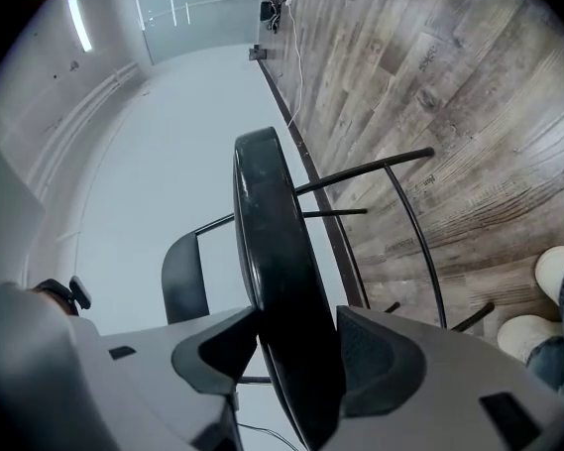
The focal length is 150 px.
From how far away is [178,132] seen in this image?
112.9cm

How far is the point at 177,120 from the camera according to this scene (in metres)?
1.19

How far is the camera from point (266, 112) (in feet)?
4.35

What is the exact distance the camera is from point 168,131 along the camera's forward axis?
1130 mm

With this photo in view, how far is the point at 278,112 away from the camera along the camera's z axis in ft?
4.39
